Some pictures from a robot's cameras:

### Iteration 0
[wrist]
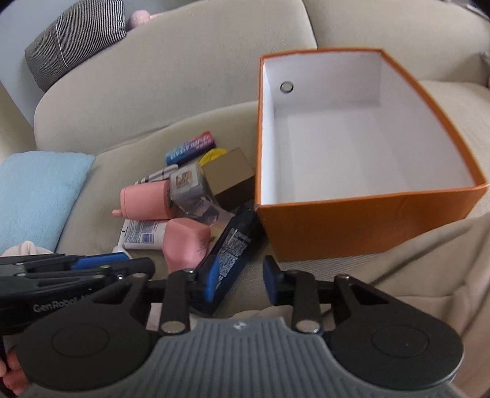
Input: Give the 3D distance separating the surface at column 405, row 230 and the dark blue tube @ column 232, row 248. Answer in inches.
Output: around 7.1 inches
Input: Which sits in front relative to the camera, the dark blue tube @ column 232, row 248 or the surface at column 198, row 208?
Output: the dark blue tube @ column 232, row 248
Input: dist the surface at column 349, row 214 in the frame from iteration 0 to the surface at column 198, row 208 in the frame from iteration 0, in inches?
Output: around 7.8 inches
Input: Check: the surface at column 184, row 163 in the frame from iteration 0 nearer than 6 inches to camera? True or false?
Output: false

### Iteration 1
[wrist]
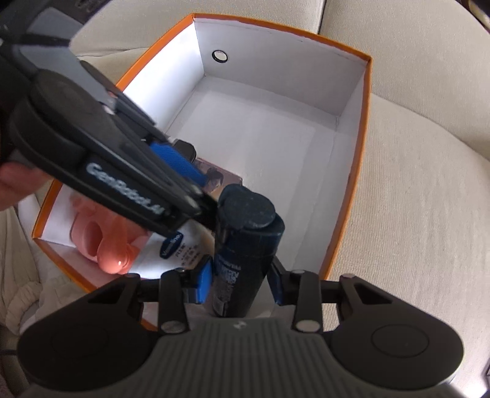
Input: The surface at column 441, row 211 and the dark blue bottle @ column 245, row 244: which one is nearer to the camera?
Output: the dark blue bottle @ column 245, row 244
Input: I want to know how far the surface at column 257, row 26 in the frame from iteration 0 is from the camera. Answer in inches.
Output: around 16.4 inches

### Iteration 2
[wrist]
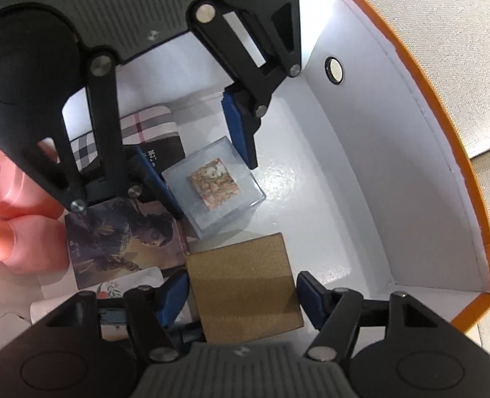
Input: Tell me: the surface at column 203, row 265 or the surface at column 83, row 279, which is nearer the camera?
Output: the surface at column 203, row 265
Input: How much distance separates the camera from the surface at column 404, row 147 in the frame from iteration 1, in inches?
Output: around 10.4 inches
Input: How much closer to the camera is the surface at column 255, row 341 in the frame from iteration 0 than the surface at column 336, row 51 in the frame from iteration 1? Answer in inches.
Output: 5.3 inches
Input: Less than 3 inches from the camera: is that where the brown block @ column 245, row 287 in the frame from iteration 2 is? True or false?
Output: false
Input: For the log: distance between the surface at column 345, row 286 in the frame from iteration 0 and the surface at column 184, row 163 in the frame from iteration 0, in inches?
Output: around 13.9 inches
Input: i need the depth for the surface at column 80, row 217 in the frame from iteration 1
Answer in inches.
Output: around 6.7 inches
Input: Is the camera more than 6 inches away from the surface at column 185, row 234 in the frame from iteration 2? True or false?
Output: true
